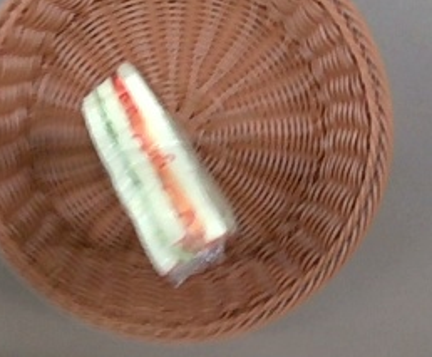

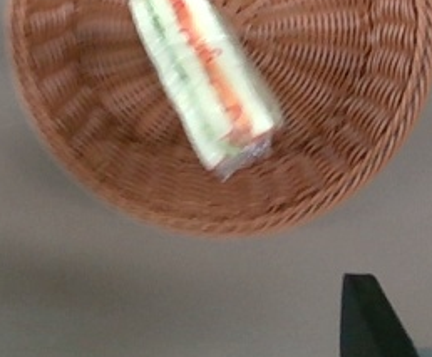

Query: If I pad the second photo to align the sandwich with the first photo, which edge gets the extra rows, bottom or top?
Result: Top
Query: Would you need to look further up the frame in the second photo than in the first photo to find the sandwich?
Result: Yes
